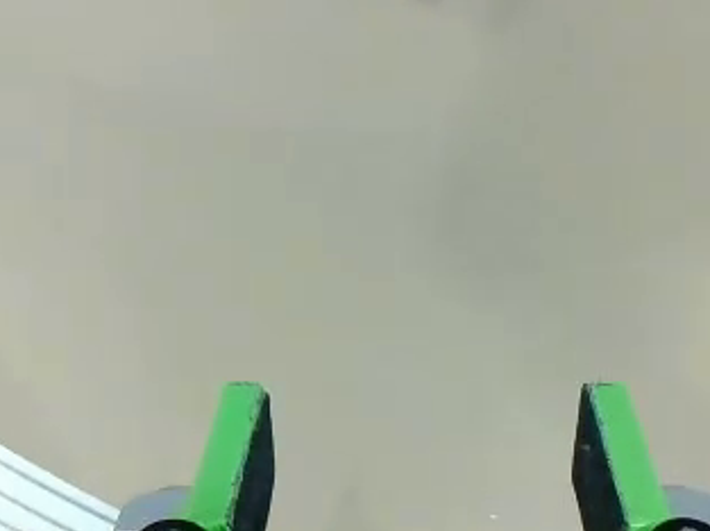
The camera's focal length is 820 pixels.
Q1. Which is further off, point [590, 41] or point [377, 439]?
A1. point [377, 439]

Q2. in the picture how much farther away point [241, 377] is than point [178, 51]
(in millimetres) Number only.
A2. 57

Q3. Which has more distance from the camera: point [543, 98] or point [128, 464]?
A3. point [128, 464]

